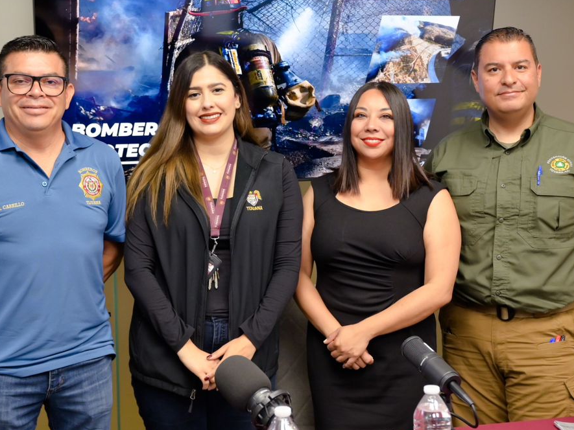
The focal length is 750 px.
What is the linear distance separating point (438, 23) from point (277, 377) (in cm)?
185

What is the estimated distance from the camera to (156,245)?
2.32 metres

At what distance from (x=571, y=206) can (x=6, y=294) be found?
74.0 inches

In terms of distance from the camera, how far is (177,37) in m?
3.28

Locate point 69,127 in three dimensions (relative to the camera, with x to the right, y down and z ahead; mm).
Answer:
(-686, -275, 2336)

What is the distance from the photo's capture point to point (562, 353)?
103 inches

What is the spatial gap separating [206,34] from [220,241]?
4.36 ft

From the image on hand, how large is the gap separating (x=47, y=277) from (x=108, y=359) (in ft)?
1.19

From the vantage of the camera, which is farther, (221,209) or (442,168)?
(442,168)

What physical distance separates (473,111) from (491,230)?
3.72ft

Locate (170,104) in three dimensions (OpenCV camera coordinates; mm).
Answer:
(-382, -364, 2451)

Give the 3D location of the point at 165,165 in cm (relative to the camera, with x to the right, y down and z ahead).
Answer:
(-39, -16, 241)

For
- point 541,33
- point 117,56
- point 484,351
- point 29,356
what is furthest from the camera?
point 541,33

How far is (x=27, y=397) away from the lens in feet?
7.35

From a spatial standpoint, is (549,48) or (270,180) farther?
(549,48)

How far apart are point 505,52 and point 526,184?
1.53 feet

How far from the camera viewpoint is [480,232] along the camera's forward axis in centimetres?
265

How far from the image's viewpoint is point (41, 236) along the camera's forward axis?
2188 millimetres

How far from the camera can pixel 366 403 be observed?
2477 millimetres

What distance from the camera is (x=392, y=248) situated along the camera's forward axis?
7.98ft

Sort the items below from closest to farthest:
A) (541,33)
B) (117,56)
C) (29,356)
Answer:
(29,356) → (117,56) → (541,33)

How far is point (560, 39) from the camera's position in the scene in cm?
399

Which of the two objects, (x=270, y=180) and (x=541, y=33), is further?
(x=541, y=33)
